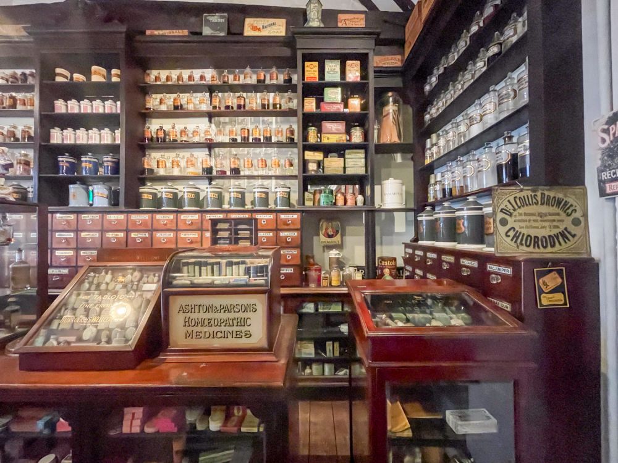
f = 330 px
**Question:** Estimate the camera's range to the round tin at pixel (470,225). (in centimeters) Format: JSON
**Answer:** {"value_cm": 166.8}

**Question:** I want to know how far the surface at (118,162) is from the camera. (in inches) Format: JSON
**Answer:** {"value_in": 108.0}

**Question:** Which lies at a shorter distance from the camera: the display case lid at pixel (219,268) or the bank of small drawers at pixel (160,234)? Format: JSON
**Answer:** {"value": "display case lid"}

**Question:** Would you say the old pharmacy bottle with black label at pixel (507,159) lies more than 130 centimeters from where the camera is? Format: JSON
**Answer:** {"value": true}

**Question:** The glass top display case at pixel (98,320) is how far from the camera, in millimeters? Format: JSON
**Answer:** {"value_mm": 1190}

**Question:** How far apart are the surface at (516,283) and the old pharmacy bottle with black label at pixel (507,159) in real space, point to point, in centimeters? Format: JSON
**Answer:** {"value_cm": 68.9}

